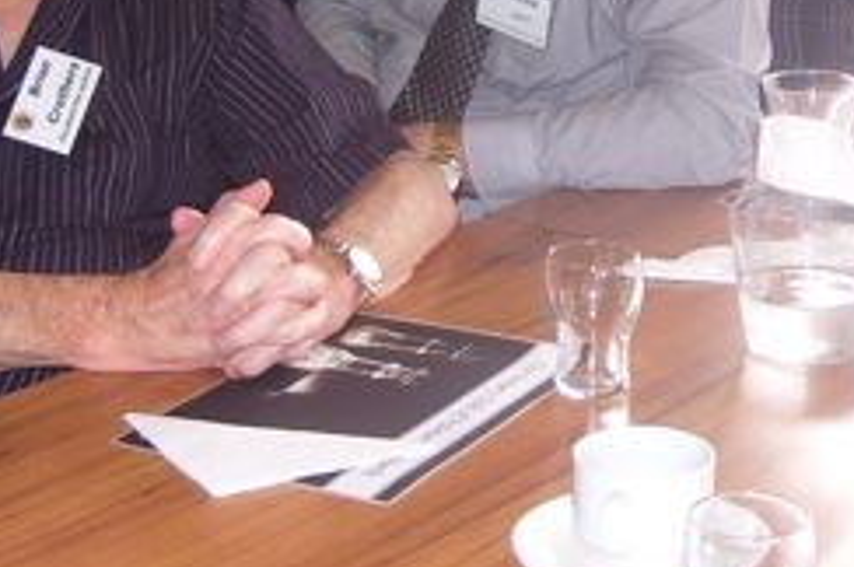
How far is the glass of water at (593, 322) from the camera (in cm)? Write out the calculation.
Edge pixels: (593, 239), (593, 429)
Physical span ≈ 13.9 cm
Span in the image = 429 − 239 = 190 px
Focal length ≈ 2330 px
Depth = focal length × physical span ÷ span in the image = 2330 × 13.9 ÷ 190 = 170.5 cm
